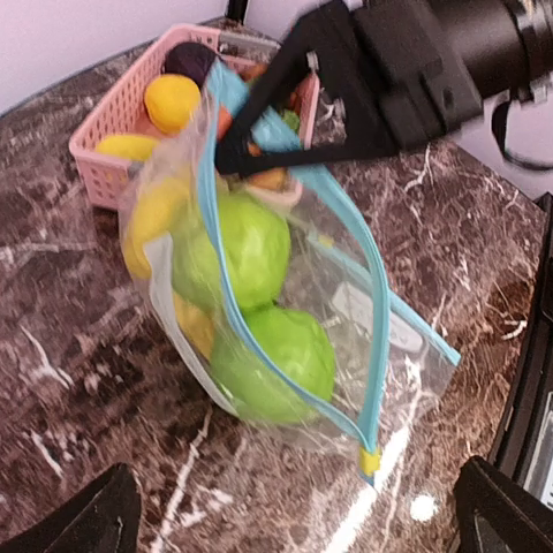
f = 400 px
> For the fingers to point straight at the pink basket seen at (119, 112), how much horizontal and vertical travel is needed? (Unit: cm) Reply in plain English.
18.6 cm left and 9.8 cm up, roughly.
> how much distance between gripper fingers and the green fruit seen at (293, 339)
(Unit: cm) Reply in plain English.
12.5 cm in a straight line.
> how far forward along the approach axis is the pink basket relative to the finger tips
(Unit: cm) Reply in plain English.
Still 34.5 cm.
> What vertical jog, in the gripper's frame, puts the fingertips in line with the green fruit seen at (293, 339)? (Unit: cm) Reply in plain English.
Shift 3.1 cm down.
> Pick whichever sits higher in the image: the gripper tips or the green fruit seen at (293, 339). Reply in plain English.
The green fruit seen at (293, 339) is higher in the image.
